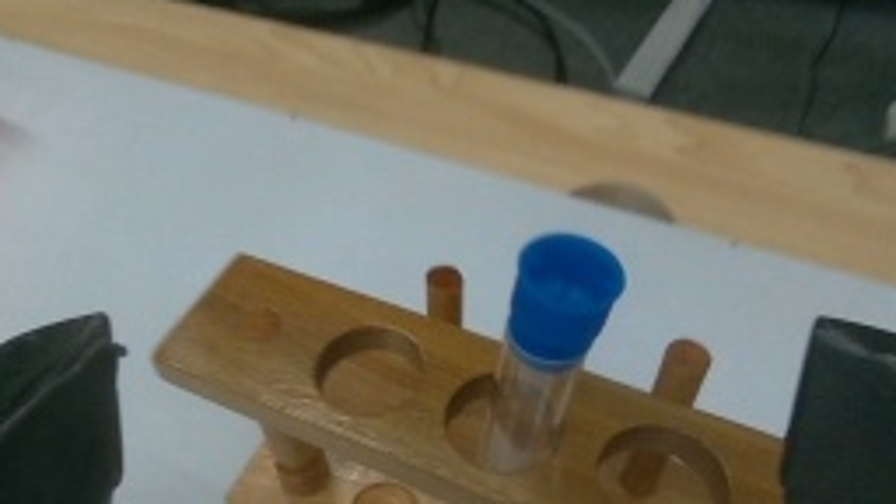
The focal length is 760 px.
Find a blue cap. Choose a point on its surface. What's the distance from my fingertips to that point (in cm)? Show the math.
Where the fingertips would meet: pixel (433, 355), depth ≈ 11.2 cm
Blue cap: pixel (572, 278), depth ≈ 11.7 cm
Forward = object depth - fingertip depth = 11.7 - 11.2 = 0.5 cm
Right of the fingertips ≈ 2.2 cm
Down from the fingertips ≈ -1.2 cm
Straight-line distance = √(forward² + right² + down²) = √(0.5² + 2.2² + (-1.2)²) = 2.6 cm
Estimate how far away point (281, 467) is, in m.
0.209
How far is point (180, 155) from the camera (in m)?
0.351
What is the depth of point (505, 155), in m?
0.361
